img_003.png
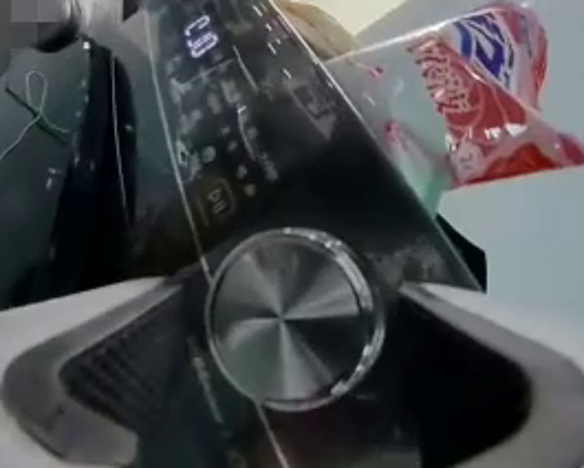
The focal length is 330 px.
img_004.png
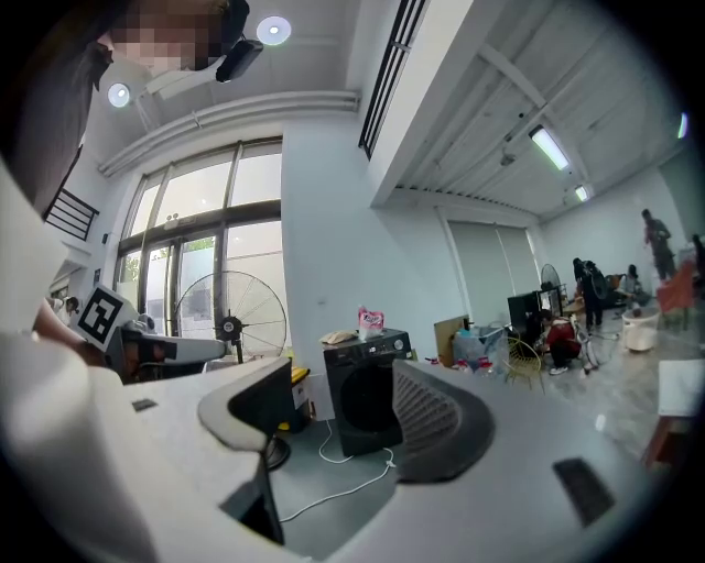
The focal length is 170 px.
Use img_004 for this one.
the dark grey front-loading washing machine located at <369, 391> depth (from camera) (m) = 0.965
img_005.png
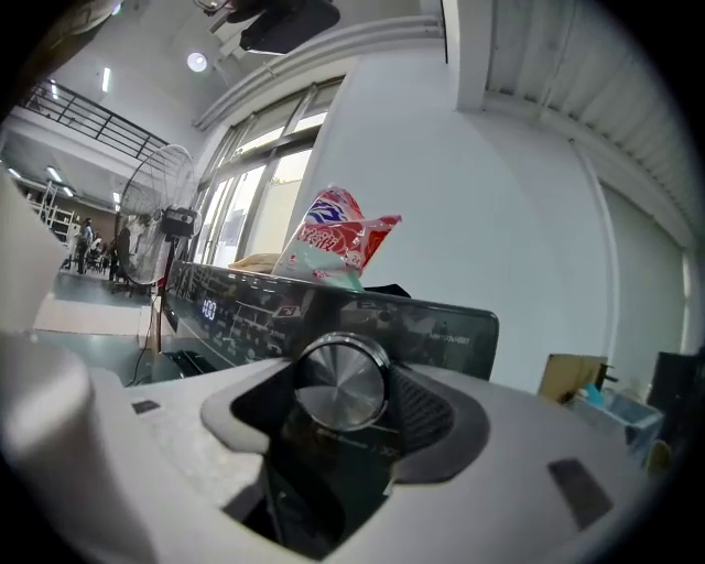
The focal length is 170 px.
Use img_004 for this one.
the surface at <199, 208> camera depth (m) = 2.074
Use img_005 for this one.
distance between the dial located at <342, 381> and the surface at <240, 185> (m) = 3.025
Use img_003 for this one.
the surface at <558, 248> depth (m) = 0.702
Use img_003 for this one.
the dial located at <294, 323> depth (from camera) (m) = 0.111
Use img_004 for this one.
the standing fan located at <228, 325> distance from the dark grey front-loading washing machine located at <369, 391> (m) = 1.061
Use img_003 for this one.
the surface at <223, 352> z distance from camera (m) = 0.117
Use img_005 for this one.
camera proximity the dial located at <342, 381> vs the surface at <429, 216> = dial located at <342, 381>
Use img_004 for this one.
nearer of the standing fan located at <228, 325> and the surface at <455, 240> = standing fan located at <228, 325>
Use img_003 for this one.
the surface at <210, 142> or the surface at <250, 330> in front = surface at <250, 330>
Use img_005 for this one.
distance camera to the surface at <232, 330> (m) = 0.125
